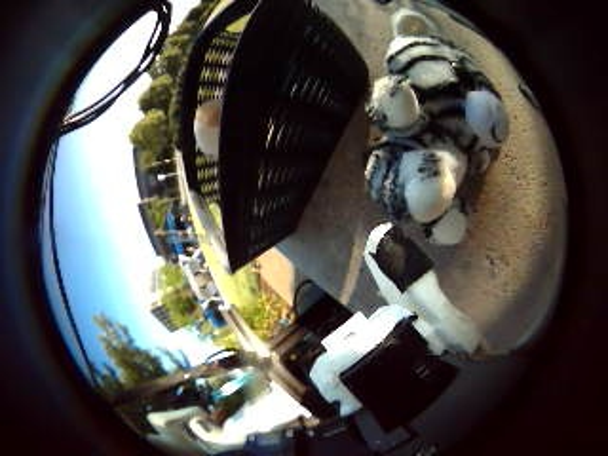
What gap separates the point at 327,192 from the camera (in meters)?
0.204

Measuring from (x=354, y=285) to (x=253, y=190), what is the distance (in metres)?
0.217

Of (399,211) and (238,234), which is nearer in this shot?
(399,211)

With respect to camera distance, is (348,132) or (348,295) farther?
(348,295)

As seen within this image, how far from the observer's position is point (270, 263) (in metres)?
1.713

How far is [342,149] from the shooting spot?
0.165 m

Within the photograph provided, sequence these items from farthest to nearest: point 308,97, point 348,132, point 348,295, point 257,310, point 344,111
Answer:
point 257,310, point 348,295, point 348,132, point 344,111, point 308,97

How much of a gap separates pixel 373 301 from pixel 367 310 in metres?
0.033

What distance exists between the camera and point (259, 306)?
6.295 ft

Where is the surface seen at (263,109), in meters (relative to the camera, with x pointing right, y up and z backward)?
(-0.025, 0.071, -0.072)

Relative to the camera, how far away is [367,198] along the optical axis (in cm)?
16.6

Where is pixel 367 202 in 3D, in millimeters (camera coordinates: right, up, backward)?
(78, 27, -168)

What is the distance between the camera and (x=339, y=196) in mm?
193

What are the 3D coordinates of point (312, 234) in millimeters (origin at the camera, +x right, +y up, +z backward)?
(16, -19, -257)

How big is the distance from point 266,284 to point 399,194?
227.2cm

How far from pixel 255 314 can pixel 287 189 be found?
2.240 meters

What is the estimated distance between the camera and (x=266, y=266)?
71.81 inches

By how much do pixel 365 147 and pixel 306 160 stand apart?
0.070m

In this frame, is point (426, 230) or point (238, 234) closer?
point (426, 230)

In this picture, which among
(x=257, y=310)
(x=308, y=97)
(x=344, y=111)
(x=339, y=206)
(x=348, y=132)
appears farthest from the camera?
(x=257, y=310)

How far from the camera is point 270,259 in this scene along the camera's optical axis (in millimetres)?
1671

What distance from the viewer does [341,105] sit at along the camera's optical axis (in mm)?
115

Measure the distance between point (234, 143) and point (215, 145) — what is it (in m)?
0.209
